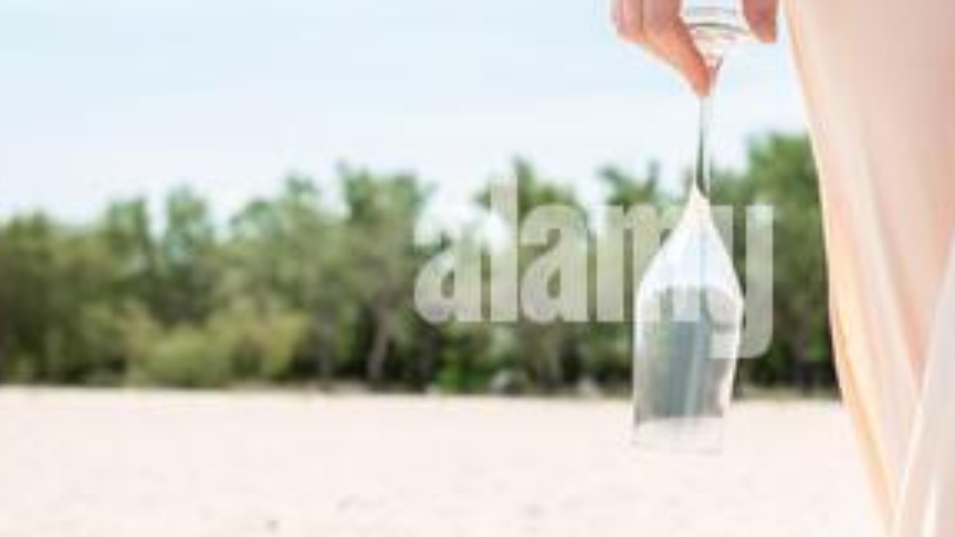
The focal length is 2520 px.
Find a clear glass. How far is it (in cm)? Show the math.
Location: (691, 293)
Edge pixels: (674, 449), (717, 8)
Span in the image = √((717 - 674)² + (449 - 8)²) = 443 px
Actual span ≈ 22.0 cm
Depth = focal length · actual span / span in the image = 2520 · 22.0 / 443 = 125.1 cm
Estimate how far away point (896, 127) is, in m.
1.188
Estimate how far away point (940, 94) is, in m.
1.178
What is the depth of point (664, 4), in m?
1.152
